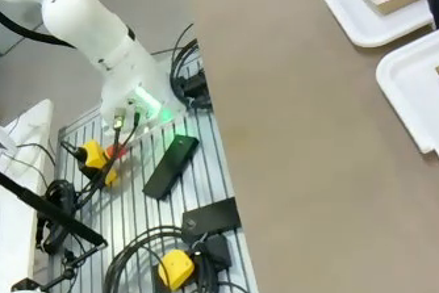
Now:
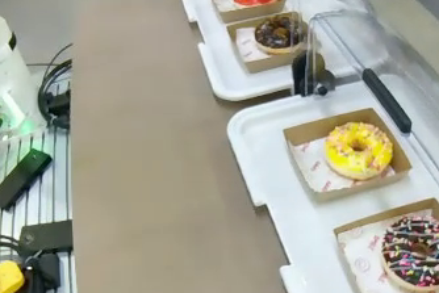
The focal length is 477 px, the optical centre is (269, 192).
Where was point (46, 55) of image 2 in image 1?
[168, 41]
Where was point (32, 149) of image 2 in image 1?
[176, 135]
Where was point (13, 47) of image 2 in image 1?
[134, 39]
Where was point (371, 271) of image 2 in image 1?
out of view
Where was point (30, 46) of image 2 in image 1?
[149, 36]
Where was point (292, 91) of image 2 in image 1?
[433, 26]
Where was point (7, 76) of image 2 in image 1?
[134, 69]
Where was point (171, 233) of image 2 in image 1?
[341, 195]
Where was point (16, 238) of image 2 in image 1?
[178, 226]
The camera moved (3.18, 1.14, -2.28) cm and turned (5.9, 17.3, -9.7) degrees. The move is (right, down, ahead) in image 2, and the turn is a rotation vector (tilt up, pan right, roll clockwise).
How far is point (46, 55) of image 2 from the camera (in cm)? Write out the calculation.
Same point in image 1: (168, 41)
Lens distortion: too large to triangulate
Depth: about 239.8 cm
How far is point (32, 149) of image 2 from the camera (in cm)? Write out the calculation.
Same point in image 1: (176, 135)
Lens distortion: too large to triangulate
Depth: about 93.7 cm
